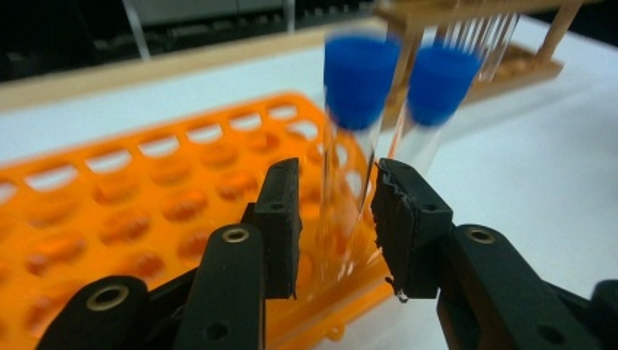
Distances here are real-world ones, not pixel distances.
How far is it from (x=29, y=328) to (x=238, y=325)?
0.089m

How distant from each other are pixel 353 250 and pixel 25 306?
105mm

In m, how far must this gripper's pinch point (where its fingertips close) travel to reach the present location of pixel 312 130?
0.072

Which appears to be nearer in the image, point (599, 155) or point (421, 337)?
point (421, 337)

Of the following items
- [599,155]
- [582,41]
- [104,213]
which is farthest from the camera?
[582,41]

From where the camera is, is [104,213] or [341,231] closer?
[341,231]

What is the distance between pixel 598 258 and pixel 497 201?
0.186 feet

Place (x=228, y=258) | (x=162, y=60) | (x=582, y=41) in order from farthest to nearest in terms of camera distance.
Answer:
(x=582, y=41)
(x=162, y=60)
(x=228, y=258)

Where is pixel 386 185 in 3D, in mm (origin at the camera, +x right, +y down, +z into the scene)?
(21, 3, 85)

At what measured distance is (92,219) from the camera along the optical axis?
122 millimetres

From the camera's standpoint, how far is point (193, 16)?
1.495 metres

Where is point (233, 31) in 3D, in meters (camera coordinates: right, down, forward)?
(-0.473, -0.907, 1.982)

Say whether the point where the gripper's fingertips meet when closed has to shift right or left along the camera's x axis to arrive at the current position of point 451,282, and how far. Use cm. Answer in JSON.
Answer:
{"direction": "right", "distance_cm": 2.2}

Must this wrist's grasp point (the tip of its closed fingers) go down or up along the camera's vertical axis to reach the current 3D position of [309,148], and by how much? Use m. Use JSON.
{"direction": "up", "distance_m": 0.021}

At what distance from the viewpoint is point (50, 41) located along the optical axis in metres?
1.350

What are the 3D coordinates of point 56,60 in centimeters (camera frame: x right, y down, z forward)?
(-113.9, -51.8, 141.3)

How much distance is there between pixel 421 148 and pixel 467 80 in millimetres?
20

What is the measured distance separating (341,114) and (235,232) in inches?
1.35

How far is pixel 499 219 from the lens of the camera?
193 mm

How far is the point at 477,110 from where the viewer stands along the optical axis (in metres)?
0.282

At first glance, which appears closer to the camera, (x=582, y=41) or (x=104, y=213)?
(x=104, y=213)

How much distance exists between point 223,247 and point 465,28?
0.253 m

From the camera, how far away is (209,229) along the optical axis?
0.121 metres

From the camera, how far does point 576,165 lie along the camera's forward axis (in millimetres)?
233

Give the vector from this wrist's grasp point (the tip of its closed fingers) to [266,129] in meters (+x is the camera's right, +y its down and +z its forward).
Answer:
(-0.032, -0.032, 0.054)

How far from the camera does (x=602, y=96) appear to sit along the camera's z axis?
1.013ft

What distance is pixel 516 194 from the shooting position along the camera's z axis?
8.20 inches
